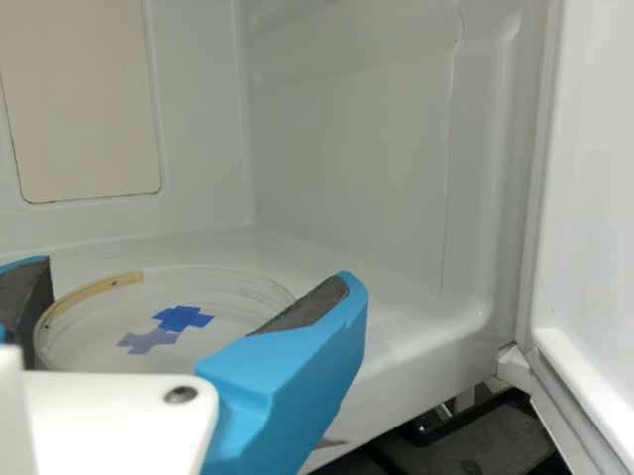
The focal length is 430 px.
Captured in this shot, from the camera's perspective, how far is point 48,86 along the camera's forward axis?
32.8 cm

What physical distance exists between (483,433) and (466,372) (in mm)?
30

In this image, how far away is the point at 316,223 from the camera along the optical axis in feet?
1.122

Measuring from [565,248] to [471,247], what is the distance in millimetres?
53

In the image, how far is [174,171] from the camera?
38.9cm

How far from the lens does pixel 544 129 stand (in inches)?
7.24

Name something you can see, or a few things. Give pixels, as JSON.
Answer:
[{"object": "petri dish", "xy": [99, 327]}]

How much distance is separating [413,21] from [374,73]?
0.038m

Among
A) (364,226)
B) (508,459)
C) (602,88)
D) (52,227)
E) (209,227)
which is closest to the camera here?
(602,88)

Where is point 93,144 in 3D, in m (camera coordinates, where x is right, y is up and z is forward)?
(-0.183, 0.074, 0.351)

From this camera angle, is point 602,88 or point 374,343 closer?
point 602,88

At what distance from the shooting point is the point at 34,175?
334 mm

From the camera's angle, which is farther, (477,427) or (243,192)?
(243,192)

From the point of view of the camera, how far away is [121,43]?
1.141 ft

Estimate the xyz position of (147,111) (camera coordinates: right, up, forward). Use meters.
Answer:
(-0.147, 0.107, 0.367)

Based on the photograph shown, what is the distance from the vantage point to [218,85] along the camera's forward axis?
393mm

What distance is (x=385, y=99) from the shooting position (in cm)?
25.9

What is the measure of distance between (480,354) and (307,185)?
18.4 cm
